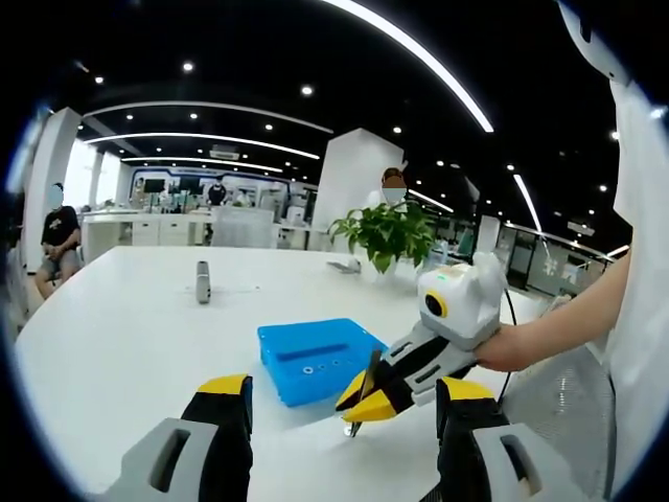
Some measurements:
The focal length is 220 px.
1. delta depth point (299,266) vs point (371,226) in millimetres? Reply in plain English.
The difference in camera distance, point (299,266) minus point (371,226), is 144 millimetres.
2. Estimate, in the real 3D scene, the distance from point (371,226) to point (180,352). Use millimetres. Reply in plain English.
As the crow flies, point (371,226) to point (180,352) is 681 millimetres.
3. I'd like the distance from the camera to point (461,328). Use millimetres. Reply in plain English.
Point (461,328) sits 165 millimetres from the camera.
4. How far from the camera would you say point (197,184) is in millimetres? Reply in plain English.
The camera is separated from point (197,184) by 4054 millimetres.
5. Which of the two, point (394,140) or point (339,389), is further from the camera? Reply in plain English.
Between point (394,140) and point (339,389), the greater distance from the camera belongs to point (394,140).
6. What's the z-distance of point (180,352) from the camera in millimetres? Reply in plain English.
Measured from the camera, point (180,352) is 254 millimetres away.
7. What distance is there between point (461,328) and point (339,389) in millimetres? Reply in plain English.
Point (461,328) and point (339,389) sit about 184 millimetres from each other.
